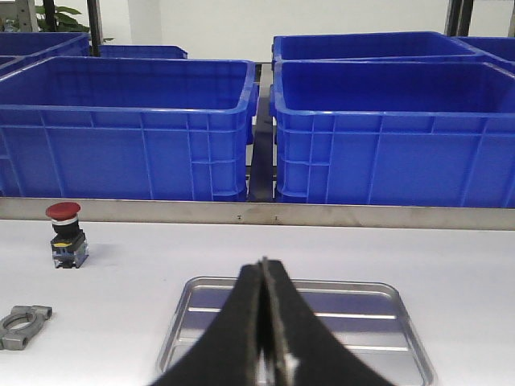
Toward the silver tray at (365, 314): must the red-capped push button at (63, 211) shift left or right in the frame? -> right
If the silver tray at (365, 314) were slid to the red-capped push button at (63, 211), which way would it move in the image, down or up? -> up
